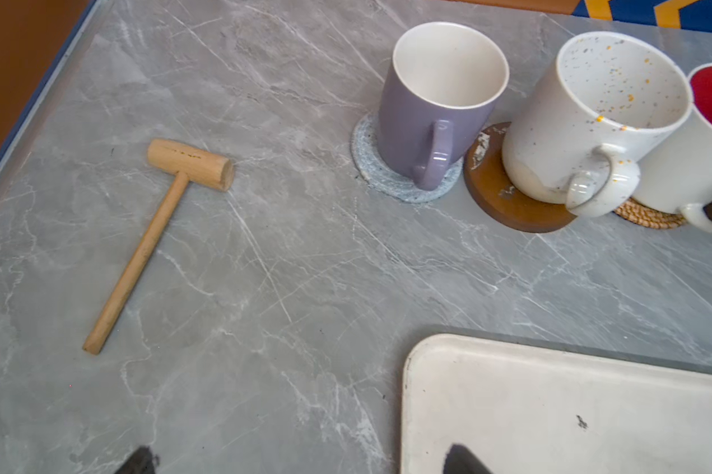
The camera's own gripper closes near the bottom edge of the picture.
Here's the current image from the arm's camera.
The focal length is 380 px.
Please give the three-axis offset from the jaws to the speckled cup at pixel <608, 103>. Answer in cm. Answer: 25.0 centimetres to the right, then 5.2 centimetres up, then 26.6 centimetres forward.
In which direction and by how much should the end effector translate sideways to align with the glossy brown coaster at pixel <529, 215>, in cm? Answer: 19.5 centimetres to the right.
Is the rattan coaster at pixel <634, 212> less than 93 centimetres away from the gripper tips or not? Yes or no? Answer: Yes.
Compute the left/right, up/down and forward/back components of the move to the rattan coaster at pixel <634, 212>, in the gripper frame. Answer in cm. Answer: 29.4 centimetres to the right, then 3.2 centimetres down, then 25.1 centimetres forward.
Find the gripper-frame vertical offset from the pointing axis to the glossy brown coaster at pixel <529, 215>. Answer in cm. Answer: 3.0 centimetres down.
